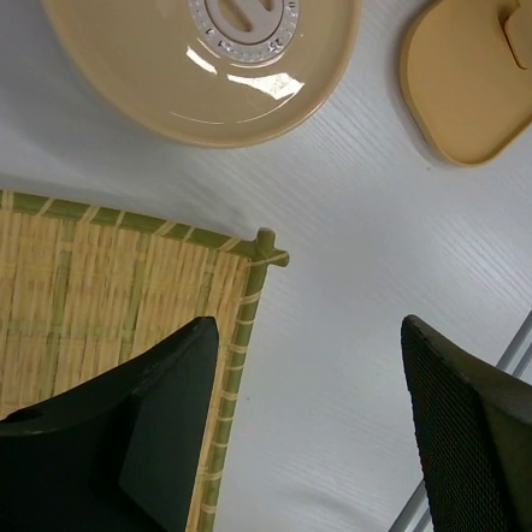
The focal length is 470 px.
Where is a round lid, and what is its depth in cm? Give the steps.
Pixel: (214, 61)
Opposite edges: (76, 62), (346, 62)
Span in pixels = 346 − 76 = 270 px
Actual span ≈ 10.0 cm
Distance = focal length × actual span / span in pixels = 470 × 10.0 / 270 = 17.4 cm
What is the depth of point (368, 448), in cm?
33.5
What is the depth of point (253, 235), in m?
0.263
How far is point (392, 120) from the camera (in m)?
0.283
